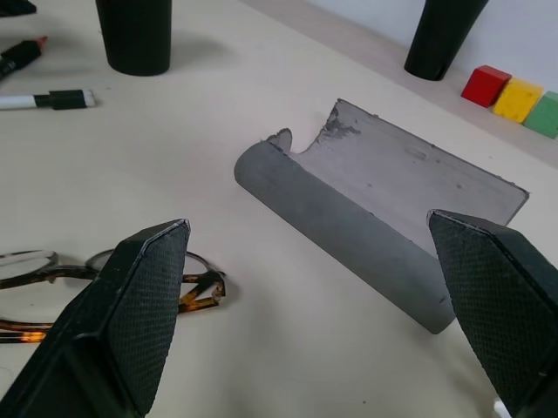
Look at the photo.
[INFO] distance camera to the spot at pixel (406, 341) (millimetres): 176
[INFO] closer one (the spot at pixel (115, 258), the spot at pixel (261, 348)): spot at pixel (115, 258)
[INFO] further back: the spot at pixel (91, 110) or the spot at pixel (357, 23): spot at pixel (357, 23)
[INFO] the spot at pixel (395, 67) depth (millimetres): 520
